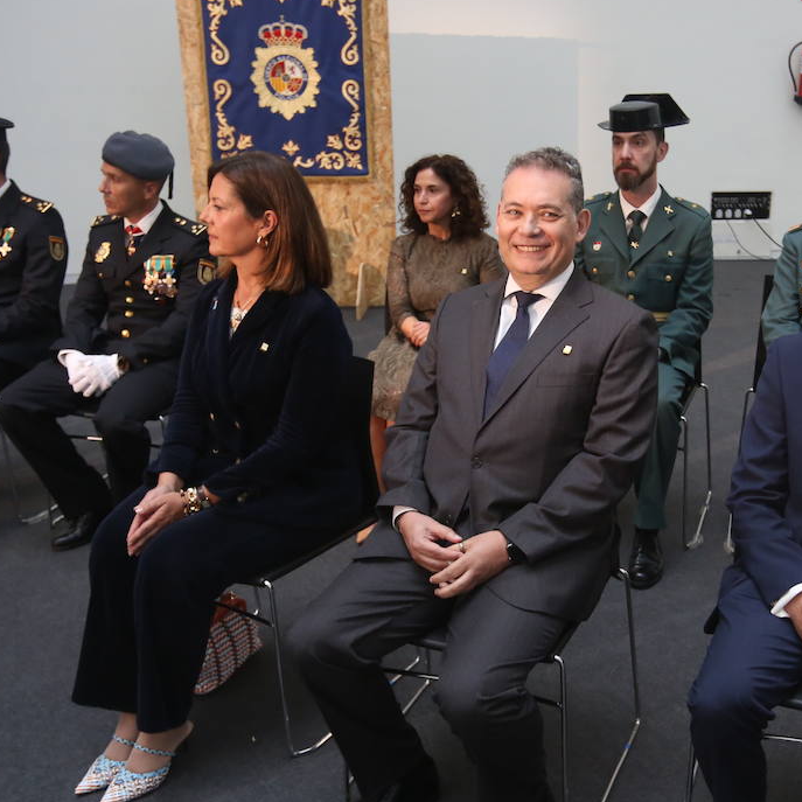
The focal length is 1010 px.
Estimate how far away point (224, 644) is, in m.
2.736
